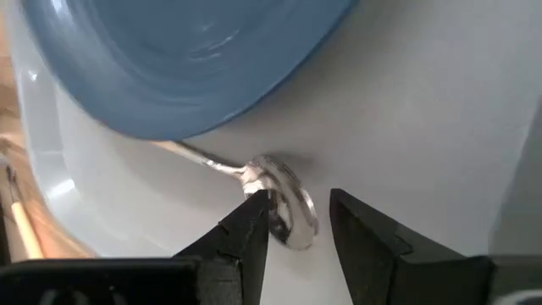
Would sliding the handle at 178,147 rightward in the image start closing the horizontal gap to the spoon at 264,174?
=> yes
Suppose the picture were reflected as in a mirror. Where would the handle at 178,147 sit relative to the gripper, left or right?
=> right
